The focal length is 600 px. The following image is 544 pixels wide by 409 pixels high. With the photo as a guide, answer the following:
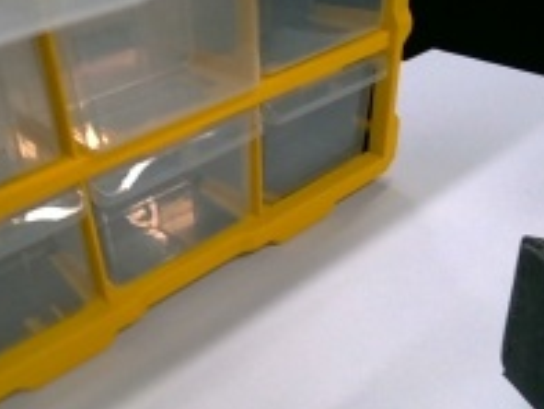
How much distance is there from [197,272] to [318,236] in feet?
0.319

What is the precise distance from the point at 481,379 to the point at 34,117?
26.0cm

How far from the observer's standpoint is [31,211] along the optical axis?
27.2 centimetres

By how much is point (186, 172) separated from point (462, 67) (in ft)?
1.417

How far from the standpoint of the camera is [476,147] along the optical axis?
535 mm

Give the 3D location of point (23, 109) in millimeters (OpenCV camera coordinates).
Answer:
(-111, -43, 257)

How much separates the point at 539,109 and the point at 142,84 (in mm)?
425

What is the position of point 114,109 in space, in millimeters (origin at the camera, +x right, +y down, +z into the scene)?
(-77, -46, 286)

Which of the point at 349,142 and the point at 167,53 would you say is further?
the point at 349,142

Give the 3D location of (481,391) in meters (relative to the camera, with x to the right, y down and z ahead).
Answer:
(0.105, 0.095, 0.321)

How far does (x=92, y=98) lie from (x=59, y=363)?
14.7 cm

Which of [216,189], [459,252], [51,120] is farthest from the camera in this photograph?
[459,252]

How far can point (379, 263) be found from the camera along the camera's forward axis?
405 mm

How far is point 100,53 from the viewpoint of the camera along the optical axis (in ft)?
0.884

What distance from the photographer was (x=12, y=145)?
0.852ft

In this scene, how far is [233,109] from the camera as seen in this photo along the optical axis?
0.343m

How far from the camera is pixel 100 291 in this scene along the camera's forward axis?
1.085ft

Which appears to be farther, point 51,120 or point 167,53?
point 167,53

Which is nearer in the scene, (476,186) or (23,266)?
(23,266)

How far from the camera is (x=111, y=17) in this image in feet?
0.876

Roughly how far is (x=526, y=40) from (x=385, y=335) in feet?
2.874

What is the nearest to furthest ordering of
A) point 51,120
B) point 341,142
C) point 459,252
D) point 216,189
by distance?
1. point 51,120
2. point 216,189
3. point 459,252
4. point 341,142

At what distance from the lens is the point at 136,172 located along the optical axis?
1.007 feet
